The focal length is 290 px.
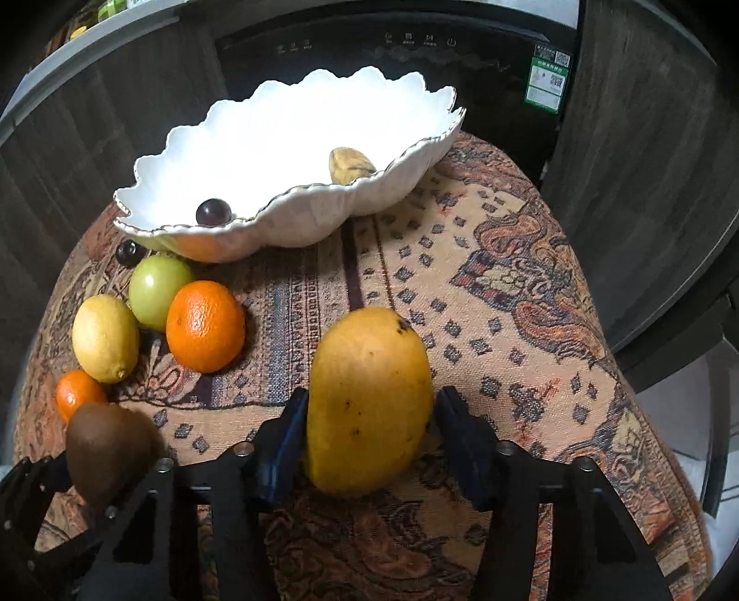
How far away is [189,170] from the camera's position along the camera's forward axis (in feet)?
0.70

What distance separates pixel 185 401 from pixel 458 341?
0.502ft

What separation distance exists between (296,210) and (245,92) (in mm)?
525

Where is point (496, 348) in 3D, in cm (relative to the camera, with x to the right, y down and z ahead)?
(6.3, 1.5, 13.5)

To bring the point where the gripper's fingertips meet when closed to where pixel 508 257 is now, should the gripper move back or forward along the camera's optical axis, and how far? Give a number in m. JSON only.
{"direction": "forward", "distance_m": 0.035}

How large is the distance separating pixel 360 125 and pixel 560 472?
301mm

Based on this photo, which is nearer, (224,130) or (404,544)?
(404,544)

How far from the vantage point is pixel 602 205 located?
0.28m

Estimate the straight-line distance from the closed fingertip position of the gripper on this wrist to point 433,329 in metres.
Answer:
0.04

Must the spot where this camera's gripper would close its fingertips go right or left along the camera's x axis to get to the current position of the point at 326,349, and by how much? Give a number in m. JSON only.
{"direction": "left", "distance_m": 0.019}

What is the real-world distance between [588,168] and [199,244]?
1.382 ft

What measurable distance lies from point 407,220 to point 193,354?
155mm

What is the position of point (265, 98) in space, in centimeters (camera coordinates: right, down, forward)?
(-12.3, -25.5, 24.0)

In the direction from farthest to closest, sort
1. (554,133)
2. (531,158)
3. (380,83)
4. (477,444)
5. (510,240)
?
(531,158) > (554,133) > (380,83) > (510,240) > (477,444)

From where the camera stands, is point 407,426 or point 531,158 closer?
point 407,426

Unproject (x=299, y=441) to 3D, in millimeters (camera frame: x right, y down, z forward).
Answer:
(-26, 43, 91)

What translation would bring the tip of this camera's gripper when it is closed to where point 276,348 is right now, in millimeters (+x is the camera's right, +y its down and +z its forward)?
(-52, -21, 16)

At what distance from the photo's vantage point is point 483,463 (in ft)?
0.23

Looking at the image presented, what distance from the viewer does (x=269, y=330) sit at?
0.15 m

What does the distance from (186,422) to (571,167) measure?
1.531 ft

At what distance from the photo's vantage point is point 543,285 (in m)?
0.15

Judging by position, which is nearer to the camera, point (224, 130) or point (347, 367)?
point (347, 367)

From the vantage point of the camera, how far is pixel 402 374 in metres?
0.10

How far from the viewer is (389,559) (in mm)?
88

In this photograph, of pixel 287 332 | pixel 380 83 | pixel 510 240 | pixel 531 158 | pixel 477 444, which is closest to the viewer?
pixel 477 444

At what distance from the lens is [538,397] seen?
119 mm

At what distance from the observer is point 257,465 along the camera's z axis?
7.1 cm
